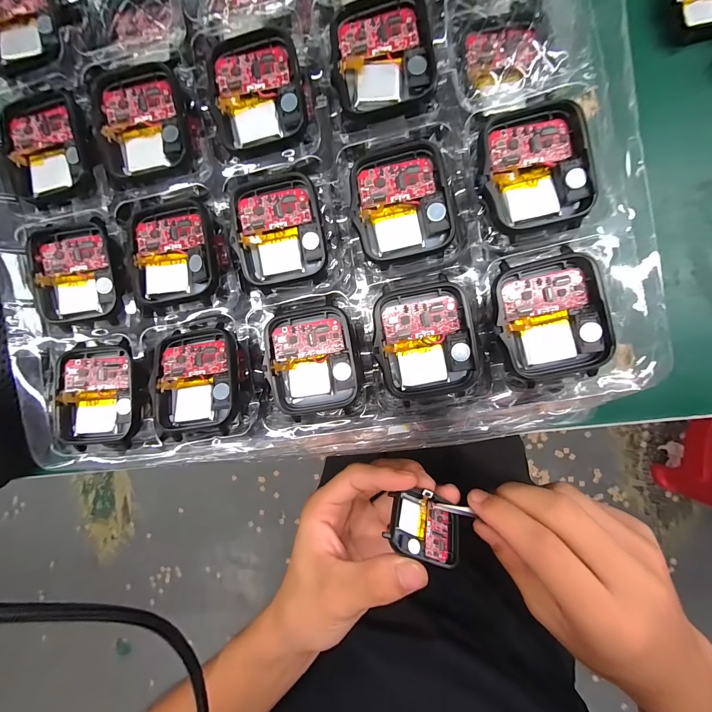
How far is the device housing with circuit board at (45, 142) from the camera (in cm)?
13.5
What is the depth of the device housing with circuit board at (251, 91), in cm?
12.7
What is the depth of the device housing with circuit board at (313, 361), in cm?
13.0
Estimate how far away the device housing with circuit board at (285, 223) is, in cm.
13.0
